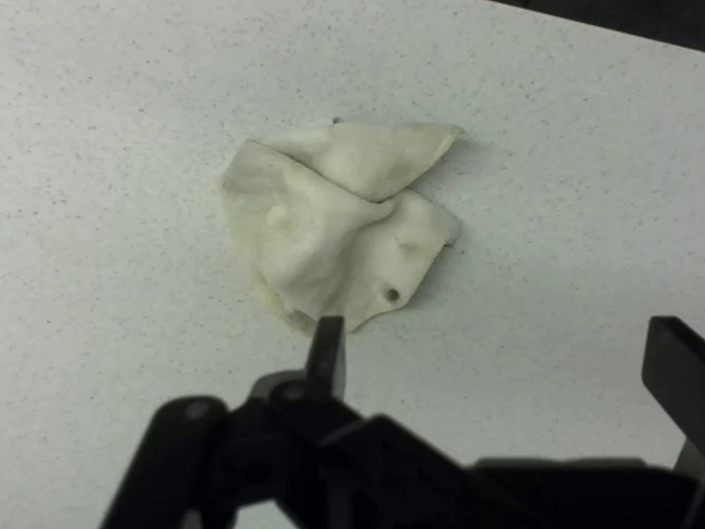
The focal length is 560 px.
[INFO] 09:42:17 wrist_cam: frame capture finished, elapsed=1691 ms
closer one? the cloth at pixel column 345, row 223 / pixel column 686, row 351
pixel column 686, row 351
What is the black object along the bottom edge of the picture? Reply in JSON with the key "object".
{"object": "gripper"}
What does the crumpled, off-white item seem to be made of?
It seems to be made of a soft, thin fabric.
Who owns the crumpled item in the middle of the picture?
The photo doesn't show who owns it, so I can't tell.
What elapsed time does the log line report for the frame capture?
1691 ms
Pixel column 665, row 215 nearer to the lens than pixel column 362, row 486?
No
